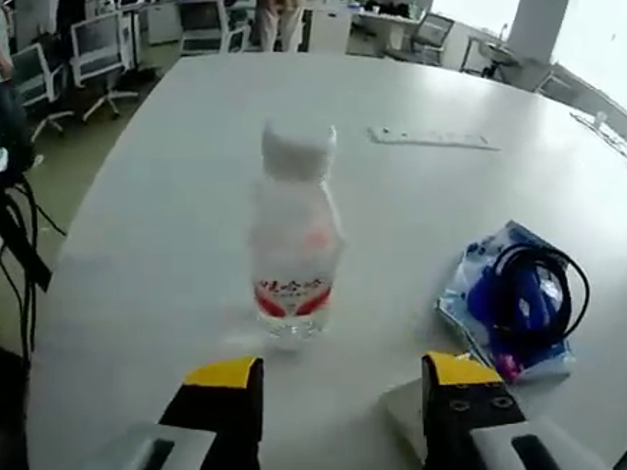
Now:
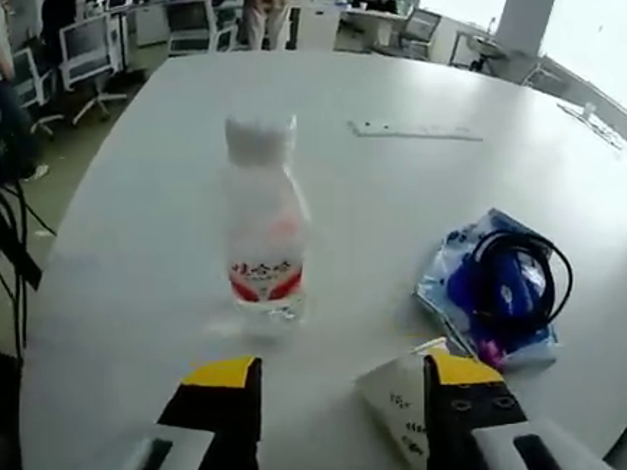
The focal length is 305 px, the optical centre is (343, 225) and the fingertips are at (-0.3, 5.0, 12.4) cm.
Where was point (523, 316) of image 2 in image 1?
[540, 330]
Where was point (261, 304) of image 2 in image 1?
[287, 320]
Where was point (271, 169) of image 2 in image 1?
[309, 183]
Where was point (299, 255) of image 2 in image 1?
[330, 272]
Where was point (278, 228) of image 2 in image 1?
[310, 240]
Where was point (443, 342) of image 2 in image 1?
[466, 358]
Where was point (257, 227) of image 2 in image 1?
[289, 238]
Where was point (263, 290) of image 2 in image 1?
[290, 306]
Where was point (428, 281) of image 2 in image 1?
[450, 295]
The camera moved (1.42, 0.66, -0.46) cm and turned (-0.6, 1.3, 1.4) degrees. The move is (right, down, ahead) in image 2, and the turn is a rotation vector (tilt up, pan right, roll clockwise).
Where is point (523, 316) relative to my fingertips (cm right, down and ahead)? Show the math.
In image 1: (540, 330)
Lens distortion: too large to triangulate
Depth by eye ~ 24.4 cm
Right of the camera ~ 17.2 cm
Down from the camera ~ 8.7 cm
From the fingertips = (right, down, depth) - fingertips = (17.2, 8.7, 24.4) - (-0.3, 5.0, 12.4) = (17.5, 3.7, 12.0) cm
Between the fingers? no
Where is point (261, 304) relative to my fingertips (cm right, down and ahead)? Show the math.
In image 1: (287, 320)
Lens distortion: small
Corrected for the turn = (287, 320) rotated by (0.6, -1.3, -1.4) degrees = (282, 318)
Shift in x = 282 - 261 = 21 px
Pixels from centre = 282 - 343 = -61 px
Depth = (focal length * move right - pixels from centre * move ahead) / shift = (305 * 1.42 - (-61) * (-0.46)) / 21 = (433.1 - 28.06) / 21 = 405.04 / 21 = 19.3 cm
Right of the camera ~ -5.4 cm
Down from the camera ~ 5.3 cm
From the fingertips = (right, down, depth) - fingertips = (-5.4, 5.3, 19.3) - (-0.3, 5.0, 12.4) = (-5.1, 0.3, 6.9) cm
Between the fingers? no
